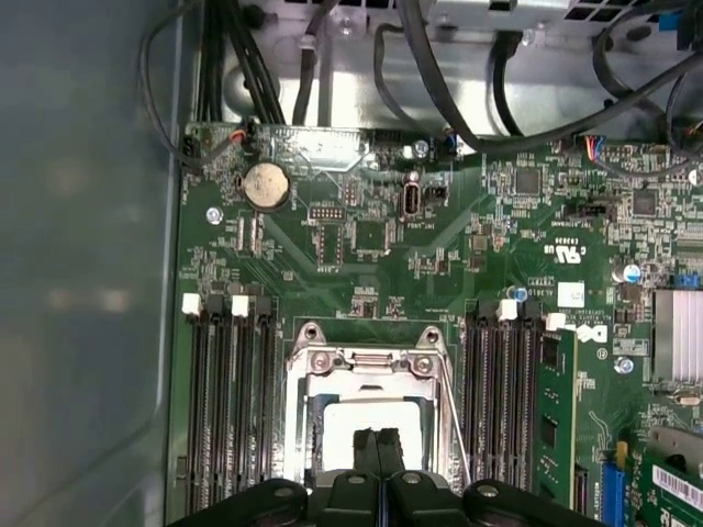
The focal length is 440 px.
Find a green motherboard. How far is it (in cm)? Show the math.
Pixel: (543, 264)
Edge pixels: (175, 323), (680, 328)
Apparent size = sqrt((680 - 175)**2 + (328 - 323)**2) = 505 px
Actual size ~ 22.9 cm
Depth = focal length * actual size / apparent size = 440 * 22.9 / 505 = 20.0 cm
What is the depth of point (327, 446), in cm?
18.8
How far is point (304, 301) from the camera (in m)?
0.20
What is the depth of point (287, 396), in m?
0.20
